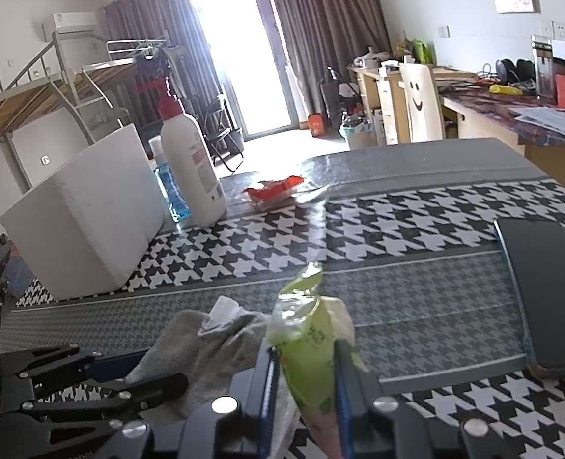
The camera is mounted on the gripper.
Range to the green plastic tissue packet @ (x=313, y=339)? I'd say 3.9 in.
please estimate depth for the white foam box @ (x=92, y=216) 11.5 in or so.
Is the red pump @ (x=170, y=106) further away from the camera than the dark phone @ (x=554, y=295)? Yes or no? Yes.
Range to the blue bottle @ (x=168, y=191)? Depth: 16.6 in.
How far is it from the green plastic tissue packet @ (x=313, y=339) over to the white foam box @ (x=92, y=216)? They're about 11.9 in apart.
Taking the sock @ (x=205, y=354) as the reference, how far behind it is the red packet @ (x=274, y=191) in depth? Just about 7.1 in.
